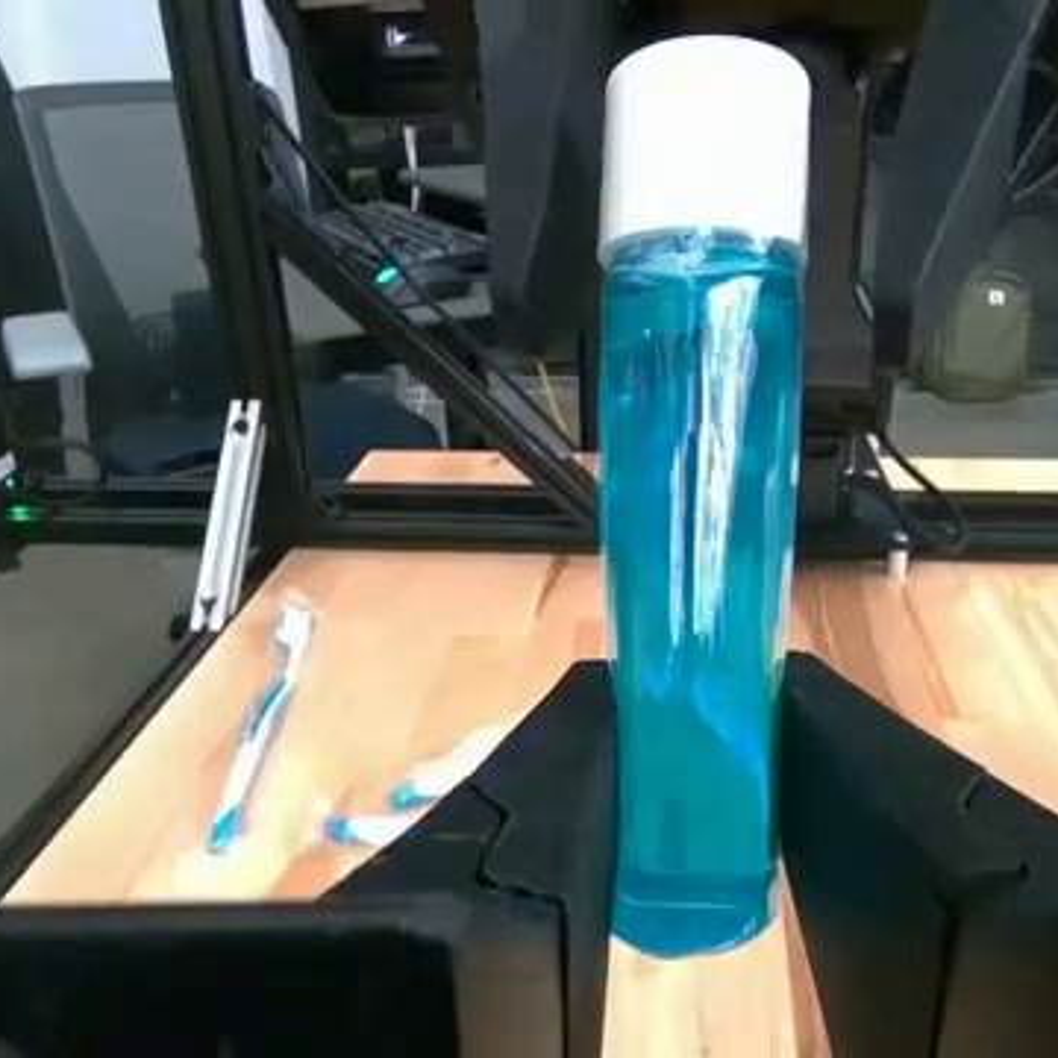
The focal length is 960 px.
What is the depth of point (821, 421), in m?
0.601
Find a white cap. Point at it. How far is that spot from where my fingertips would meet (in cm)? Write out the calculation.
Where the fingertips would meet: pixel (705, 691), depth ≈ 10.9 cm
White cap: pixel (706, 92), depth ≈ 9.5 cm
Ahead = object depth − fingertip depth = 9.5 − 10.9 = -1.4 cm
Right of the fingertips ≈ -0.1 cm
Down from the fingertips ≈ -6.2 cm
Total distance = √(ahead² + right² + down²) = √((-1.4)² + (-0.1)² + (-6.2)²) = 6.4 cm
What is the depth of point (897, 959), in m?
0.068
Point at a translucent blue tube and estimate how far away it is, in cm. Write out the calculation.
Location: (700, 312)
Edges: (700, 230), (700, 950)
Apparent size = 950 − 230 = 720 px
Real size ≈ 7.0 cm
Distance from the camera = focal length × real size / apparent size = 960 × 7.0 / 720 = 9.3 cm
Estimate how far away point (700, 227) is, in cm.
9.4
